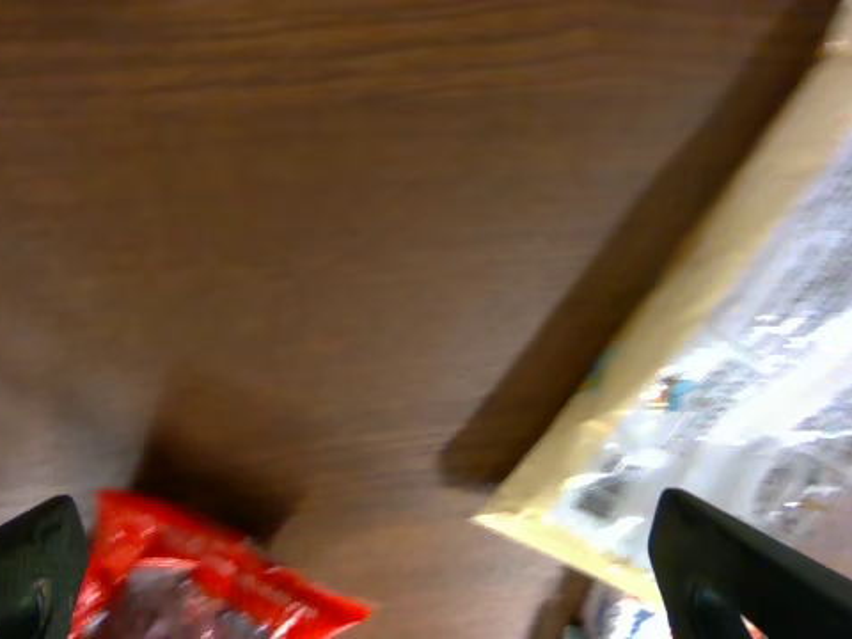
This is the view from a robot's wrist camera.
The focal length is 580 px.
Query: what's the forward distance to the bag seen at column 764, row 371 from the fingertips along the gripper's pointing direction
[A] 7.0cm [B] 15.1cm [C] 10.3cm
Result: C
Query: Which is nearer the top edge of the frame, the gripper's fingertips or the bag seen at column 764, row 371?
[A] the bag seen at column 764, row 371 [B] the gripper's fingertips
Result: A
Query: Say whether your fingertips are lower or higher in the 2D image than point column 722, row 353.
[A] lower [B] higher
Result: A
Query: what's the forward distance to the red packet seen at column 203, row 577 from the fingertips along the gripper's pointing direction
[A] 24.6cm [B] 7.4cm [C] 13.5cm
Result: B
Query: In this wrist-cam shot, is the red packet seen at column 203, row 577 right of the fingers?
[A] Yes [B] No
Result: B
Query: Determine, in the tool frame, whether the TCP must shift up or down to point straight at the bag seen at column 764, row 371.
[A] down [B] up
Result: A
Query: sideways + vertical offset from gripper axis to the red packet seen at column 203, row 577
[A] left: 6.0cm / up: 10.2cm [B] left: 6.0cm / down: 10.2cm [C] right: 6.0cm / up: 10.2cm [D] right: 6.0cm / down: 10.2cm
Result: B
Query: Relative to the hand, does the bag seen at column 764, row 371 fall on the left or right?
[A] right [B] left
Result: A
